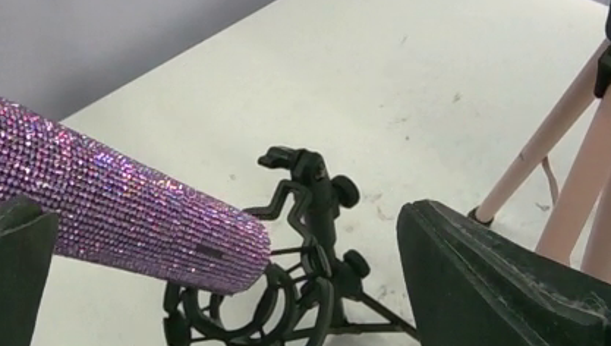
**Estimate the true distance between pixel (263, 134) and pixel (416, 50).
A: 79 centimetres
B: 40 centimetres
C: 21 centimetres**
C

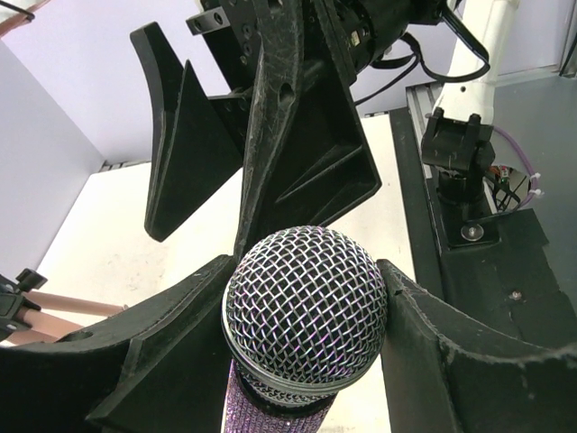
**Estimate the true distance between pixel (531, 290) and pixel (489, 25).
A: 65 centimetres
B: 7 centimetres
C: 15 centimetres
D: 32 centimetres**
D

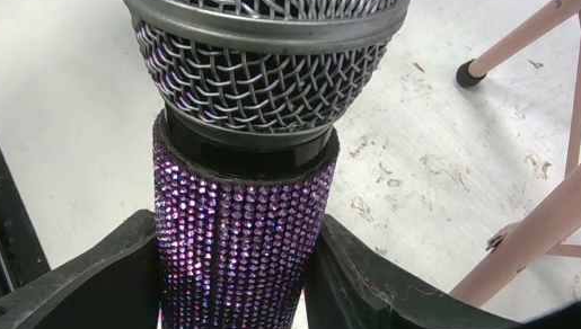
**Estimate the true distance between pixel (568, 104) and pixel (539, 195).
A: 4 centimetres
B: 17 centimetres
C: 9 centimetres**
C

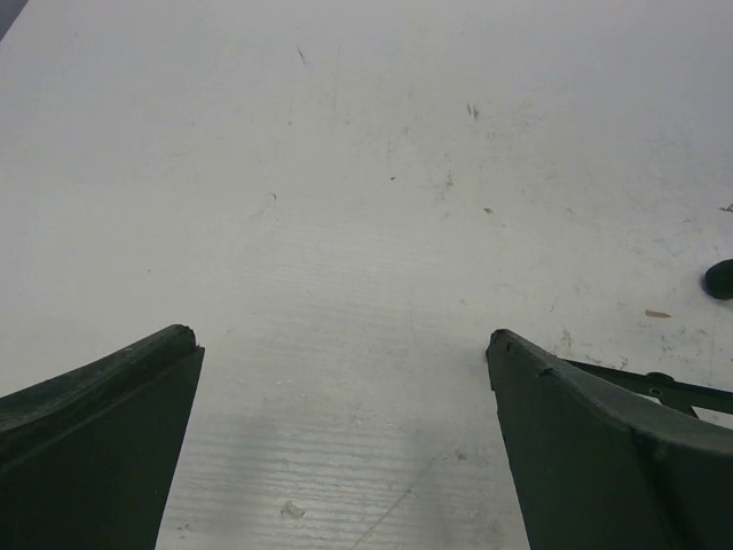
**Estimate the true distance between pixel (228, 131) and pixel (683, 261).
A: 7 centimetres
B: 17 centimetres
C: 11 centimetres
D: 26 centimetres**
D

